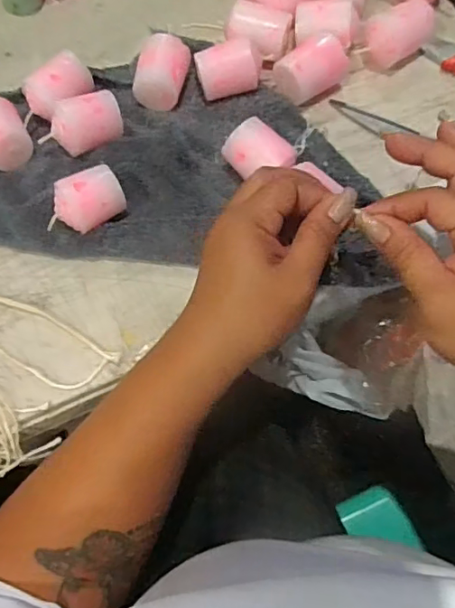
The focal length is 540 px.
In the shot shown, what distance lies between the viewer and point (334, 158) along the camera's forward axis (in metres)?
0.39

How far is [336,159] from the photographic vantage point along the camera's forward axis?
1.286 ft

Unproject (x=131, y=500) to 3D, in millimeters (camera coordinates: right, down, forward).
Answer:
(-51, 103, 281)

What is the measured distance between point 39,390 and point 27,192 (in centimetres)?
14.1

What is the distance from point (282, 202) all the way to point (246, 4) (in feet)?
0.71

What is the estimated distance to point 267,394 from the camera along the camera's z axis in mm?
496

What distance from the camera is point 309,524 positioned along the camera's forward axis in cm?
46.4

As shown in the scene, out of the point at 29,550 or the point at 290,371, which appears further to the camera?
the point at 290,371

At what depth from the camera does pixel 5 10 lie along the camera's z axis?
0.47 m

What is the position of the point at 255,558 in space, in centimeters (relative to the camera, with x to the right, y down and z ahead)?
(1.3, 12.2, 25.9)

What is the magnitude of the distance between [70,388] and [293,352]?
17.0 centimetres

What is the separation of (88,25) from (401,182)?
11.83 inches

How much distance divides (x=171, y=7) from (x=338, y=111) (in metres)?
0.19

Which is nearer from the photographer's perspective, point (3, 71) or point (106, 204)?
point (106, 204)

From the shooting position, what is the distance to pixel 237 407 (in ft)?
1.63

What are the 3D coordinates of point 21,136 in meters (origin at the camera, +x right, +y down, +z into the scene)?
(-0.150, -0.121, 0.385)

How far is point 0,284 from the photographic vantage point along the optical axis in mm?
360

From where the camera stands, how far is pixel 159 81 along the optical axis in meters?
0.40

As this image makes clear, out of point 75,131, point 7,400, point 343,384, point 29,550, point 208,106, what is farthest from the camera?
point 343,384

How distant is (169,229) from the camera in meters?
0.35

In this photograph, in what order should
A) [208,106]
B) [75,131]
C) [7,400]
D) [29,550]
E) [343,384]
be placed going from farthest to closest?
[343,384] → [208,106] → [75,131] → [7,400] → [29,550]

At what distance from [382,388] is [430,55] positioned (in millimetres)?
265
